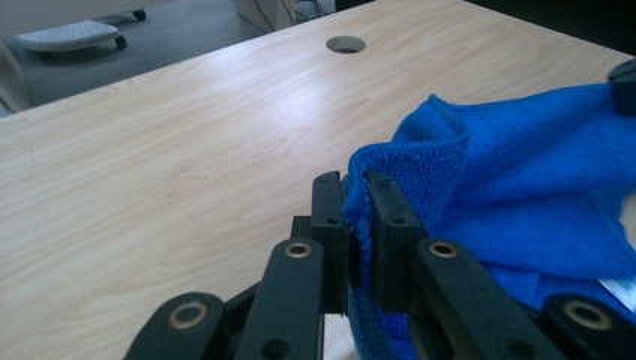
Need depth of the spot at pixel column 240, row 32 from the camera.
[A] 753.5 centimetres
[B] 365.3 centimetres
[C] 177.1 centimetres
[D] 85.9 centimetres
C
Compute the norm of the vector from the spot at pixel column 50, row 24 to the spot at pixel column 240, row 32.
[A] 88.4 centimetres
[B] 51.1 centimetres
A
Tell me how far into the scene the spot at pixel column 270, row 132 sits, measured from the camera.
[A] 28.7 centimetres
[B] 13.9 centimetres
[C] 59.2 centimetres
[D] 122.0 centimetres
A
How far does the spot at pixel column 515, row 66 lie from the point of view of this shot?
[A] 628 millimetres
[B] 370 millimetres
B
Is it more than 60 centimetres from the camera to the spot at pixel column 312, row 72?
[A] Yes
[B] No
B
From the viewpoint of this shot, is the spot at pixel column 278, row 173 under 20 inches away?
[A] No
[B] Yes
B
